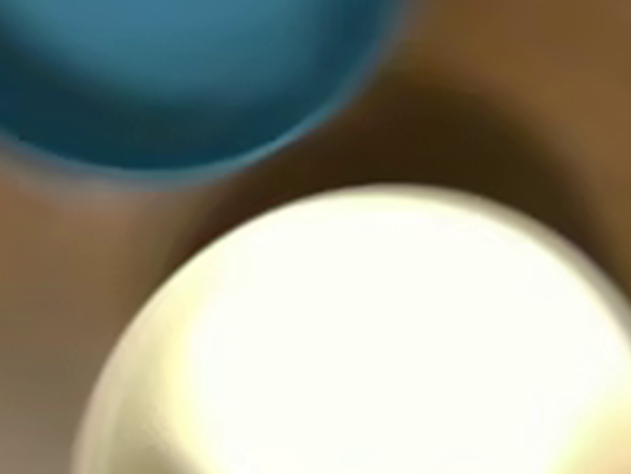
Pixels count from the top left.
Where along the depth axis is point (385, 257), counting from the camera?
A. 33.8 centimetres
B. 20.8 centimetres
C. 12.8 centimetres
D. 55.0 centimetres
A. 33.8 centimetres
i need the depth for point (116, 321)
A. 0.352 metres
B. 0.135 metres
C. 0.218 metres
A. 0.352 metres
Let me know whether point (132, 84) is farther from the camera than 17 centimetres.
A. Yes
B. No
A. Yes
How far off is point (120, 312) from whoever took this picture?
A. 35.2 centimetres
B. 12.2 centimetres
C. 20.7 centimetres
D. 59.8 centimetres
A. 35.2 centimetres
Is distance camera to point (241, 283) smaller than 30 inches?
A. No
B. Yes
B. Yes
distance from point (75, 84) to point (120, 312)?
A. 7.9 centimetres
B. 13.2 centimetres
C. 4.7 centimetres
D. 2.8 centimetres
A. 7.9 centimetres
